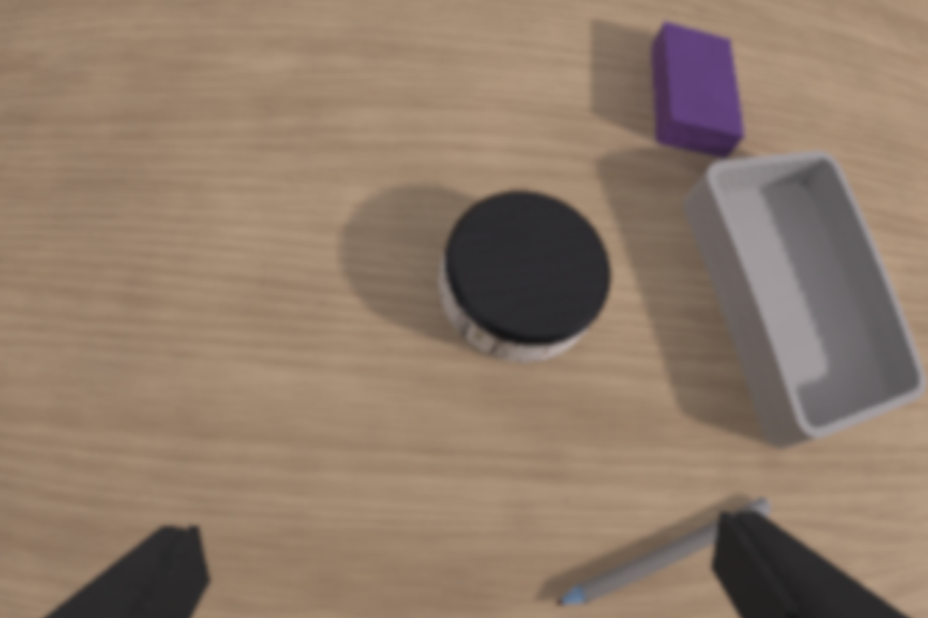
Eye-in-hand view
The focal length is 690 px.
> Compute the left/right, up/down and forward/back components of the move to the block, in the hand frame. Round it. Reply in plain English.
It needs 6 in to the right, 4 in up and 13 in forward.
> Compute the left/right, up/down and forward/back components of the move to the marker, in the hand frame. Round it. Reply in plain English.
It needs 4 in to the right, 5 in down and 7 in forward.
> Compute the left/right, up/down and forward/back components of the move to the can, in the hand frame. Round it. Reply in plain English.
It needs 1 in to the right, 0 in up and 9 in forward.
> Compute the left/right, up/down and forward/back components of the move to pixel [830, 549], in the hand frame. Round it. Reply in plain English.
It needs 8 in to the right, 6 in down and 8 in forward.
> In this picture, the tray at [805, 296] is left of the gripper or right? Reply in plain English.
That's right.
> Pixel [68, 478]: still ahead of the fingertips after they advance 4.6 in in the direction they face? Return a boolean.
true
